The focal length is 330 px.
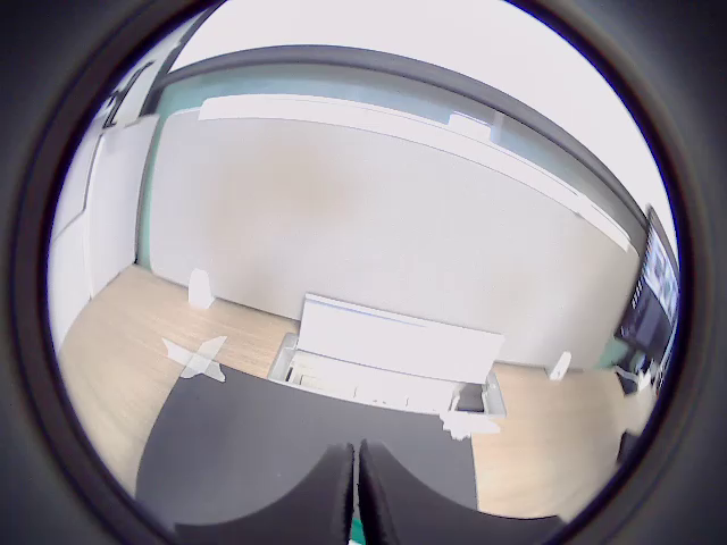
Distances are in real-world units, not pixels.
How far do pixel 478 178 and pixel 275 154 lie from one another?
268 millimetres

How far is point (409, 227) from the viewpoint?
1.363ft

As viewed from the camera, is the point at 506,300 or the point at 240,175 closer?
the point at 240,175

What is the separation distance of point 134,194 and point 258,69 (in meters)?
0.36

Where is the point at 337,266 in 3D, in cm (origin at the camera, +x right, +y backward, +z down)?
(-4.0, -45.0, -2.1)

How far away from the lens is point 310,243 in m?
0.44

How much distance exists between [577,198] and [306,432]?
19.54 inches

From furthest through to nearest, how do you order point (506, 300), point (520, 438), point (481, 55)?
point (506, 300), point (520, 438), point (481, 55)

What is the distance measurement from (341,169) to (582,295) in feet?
1.48

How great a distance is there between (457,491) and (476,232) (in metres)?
0.34

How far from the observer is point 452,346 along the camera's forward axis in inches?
18.64

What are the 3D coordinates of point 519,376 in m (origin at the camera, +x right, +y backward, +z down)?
(0.281, -0.499, 0.175)

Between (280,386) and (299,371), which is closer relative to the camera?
(280,386)

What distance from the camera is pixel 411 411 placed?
39.2cm

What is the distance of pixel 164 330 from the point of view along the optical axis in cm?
39.5

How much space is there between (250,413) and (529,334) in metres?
0.45

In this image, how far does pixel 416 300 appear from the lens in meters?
0.47

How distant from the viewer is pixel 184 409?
0.29 metres

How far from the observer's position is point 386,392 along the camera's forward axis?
1.494ft

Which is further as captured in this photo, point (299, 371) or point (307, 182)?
point (299, 371)

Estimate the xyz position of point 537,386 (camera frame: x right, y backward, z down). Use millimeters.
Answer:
(318, -476, 196)

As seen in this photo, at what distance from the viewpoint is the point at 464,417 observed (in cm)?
39.3

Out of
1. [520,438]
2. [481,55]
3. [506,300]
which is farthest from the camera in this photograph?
[506,300]
